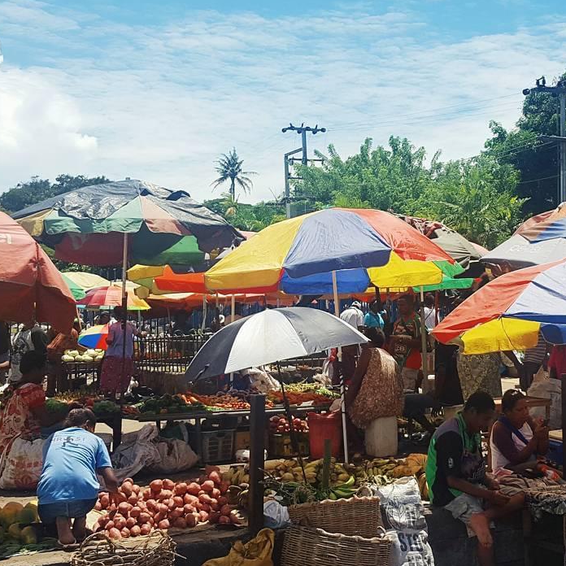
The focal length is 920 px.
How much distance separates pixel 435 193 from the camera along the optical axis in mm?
42615

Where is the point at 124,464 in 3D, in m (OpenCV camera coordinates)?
(-1.69, 1.94, 10.03)

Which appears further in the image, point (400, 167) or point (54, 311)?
point (400, 167)

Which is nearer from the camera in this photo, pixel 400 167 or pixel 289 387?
pixel 289 387

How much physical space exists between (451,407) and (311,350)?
511cm

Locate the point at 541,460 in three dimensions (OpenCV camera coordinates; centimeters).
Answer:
(236, 162, 850)

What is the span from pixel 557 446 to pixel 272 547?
10.6ft

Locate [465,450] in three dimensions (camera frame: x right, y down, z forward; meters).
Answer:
(1.47, 1.34, 7.48)

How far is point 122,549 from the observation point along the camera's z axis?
19.6ft

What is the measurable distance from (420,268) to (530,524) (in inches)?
179

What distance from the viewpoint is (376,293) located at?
52.3 feet

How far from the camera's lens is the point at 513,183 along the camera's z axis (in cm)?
4134

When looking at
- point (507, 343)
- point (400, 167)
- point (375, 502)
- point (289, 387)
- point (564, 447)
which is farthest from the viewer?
point (400, 167)

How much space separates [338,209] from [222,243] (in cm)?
202

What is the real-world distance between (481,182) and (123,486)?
3399 cm

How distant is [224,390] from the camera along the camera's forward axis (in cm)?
1480

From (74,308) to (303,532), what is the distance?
300 cm

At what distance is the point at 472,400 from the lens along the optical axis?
741 cm

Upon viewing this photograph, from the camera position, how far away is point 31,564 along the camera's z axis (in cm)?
615

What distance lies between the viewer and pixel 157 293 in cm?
1674

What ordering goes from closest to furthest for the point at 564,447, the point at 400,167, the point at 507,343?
the point at 564,447
the point at 507,343
the point at 400,167

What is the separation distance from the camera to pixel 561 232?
10.5 m
